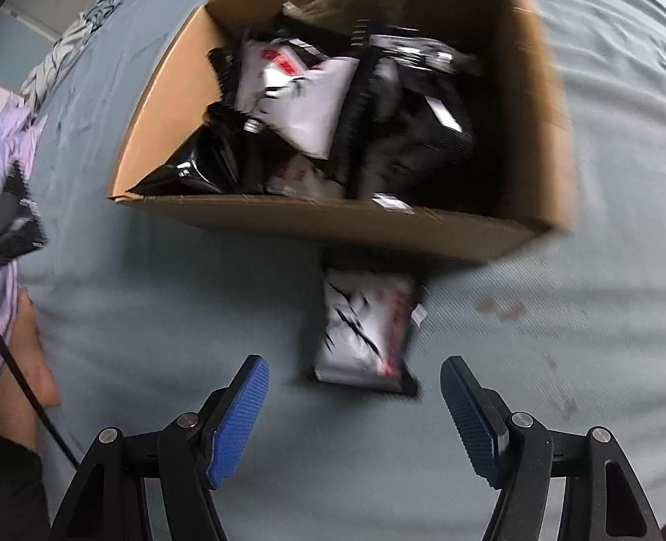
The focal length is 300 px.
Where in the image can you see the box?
(517, 240)

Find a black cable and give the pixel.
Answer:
(4, 349)

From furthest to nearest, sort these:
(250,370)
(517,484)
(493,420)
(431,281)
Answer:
1. (431,281)
2. (250,370)
3. (493,420)
4. (517,484)

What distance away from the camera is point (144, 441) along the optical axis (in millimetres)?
67

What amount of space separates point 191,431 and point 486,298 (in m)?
0.14

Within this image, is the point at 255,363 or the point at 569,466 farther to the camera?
the point at 255,363

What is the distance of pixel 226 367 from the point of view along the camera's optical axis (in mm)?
170

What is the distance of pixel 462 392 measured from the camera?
8.8 cm

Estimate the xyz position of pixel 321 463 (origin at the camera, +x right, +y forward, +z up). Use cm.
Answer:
(-0.8, 15.3, -11.4)

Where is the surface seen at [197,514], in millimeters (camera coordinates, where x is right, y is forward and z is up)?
(-28, 42, -49)

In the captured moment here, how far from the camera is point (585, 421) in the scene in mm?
111

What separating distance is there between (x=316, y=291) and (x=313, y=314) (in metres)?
0.01

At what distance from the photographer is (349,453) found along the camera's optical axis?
149mm

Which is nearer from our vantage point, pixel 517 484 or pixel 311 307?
pixel 517 484

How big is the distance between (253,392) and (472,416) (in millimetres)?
74

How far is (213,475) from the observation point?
60 millimetres

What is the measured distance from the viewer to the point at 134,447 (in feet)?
0.21

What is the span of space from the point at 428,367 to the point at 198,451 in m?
0.11

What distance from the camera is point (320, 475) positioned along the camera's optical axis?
0.15 m
